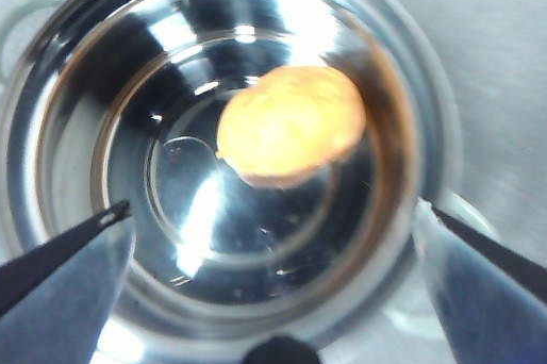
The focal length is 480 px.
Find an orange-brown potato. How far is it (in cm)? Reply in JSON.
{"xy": [289, 125], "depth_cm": 26.8}
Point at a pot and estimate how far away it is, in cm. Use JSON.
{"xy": [28, 133], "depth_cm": 25.6}
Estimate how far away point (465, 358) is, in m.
0.09
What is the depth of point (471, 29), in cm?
38.7
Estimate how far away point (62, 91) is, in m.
0.27
